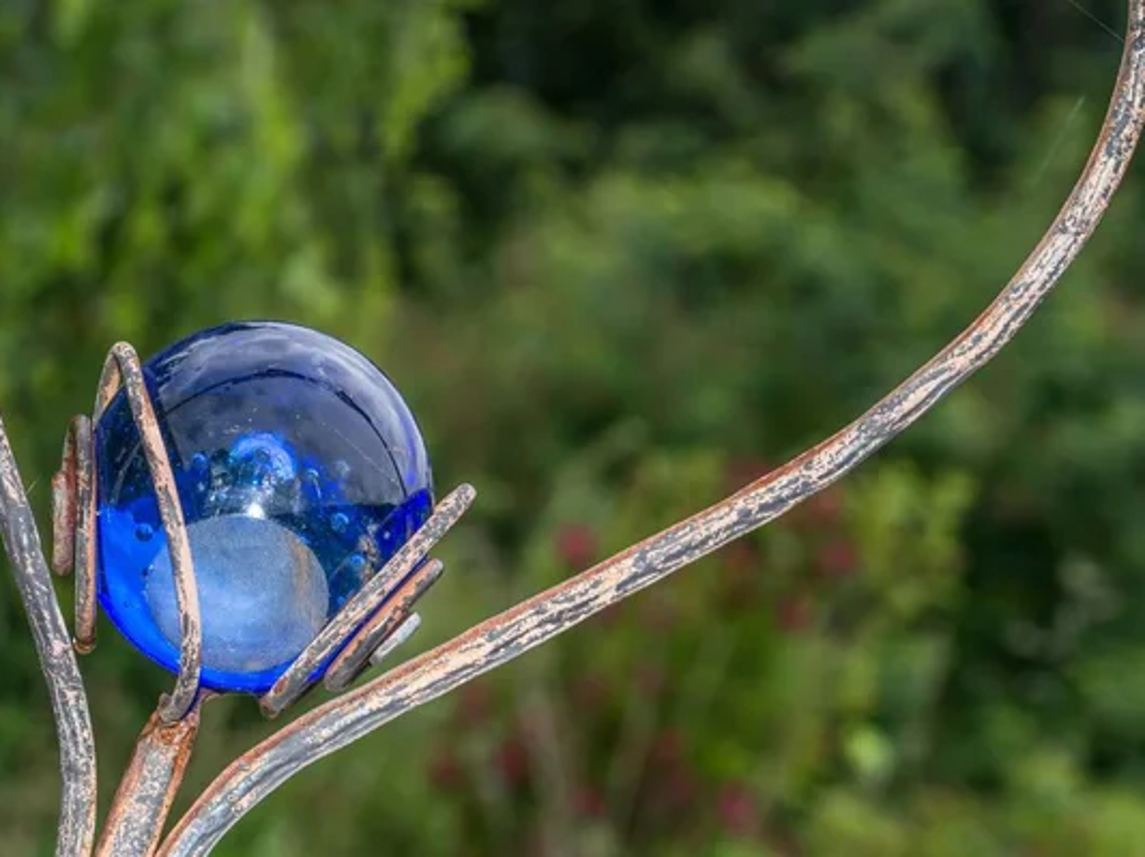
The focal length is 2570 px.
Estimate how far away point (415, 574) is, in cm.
37.8
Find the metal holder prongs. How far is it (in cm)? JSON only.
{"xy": [325, 649], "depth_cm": 37.4}
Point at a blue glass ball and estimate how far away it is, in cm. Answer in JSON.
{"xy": [258, 495], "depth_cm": 38.3}
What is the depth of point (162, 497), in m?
0.369
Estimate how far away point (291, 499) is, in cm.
38.5
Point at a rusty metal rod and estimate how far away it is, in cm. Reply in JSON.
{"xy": [170, 516], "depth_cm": 36.9}
